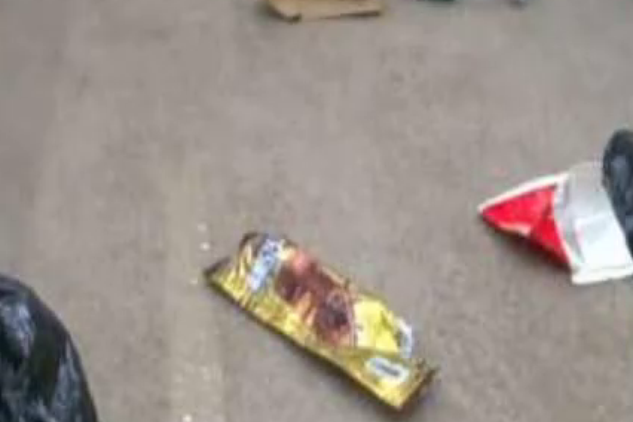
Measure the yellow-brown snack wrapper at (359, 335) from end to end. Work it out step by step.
True span ≈ 19.0 cm
Edges: (235, 254), (429, 381)
Apparent span = √((429 - 235)² + (381 - 254)²) = 232 px
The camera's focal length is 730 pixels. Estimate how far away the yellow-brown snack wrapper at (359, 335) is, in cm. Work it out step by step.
Depth = focal length × true span / apparent span = 730 × 19.0 / 232 = 59.8 cm
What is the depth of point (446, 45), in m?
0.910
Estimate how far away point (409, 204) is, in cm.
69.7
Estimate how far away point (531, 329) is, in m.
0.577
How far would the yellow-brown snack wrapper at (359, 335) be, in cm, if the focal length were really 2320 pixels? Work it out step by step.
Depth = focal length × true span / apparent span = 2320 × 19.0 / 232 = 190.0 cm
